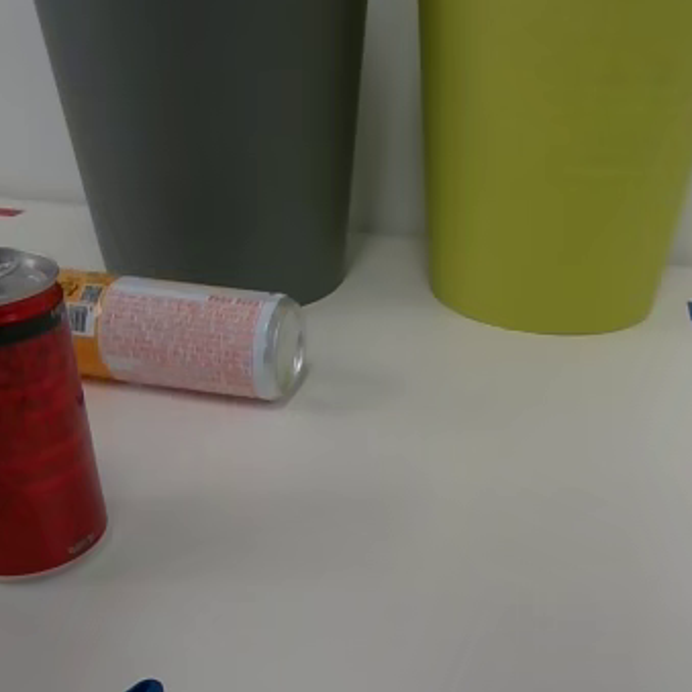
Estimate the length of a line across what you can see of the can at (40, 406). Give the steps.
Actual size ≈ 10.8 cm
Edge pixels: (40, 258), (40, 572)
Apparent size = 572 - 258 = 314 px
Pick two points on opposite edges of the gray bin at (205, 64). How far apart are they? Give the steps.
Actual size ≈ 16.9 cm
Edge pixels: (51, 62), (357, 91)
Apparent size = √((357 - 51)² + (91 - 62)²) = 307 px
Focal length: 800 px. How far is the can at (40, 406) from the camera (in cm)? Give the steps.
Depth = focal length × actual size / apparent size = 800 × 10.8 / 314 = 27.5 cm
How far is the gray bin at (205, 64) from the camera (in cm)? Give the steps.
Depth = focal length × actual size / apparent size = 800 × 16.9 / 307 = 44.0 cm
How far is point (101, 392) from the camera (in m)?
0.402
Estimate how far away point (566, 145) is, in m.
0.441
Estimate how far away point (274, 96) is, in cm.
43.2
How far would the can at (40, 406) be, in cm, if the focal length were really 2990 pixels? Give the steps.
Depth = focal length × actual size / apparent size = 2990 × 10.8 / 314 = 102.8 cm
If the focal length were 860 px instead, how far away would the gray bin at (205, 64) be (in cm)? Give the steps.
Depth = focal length × actual size / apparent size = 860 × 16.9 / 307 = 47.3 cm
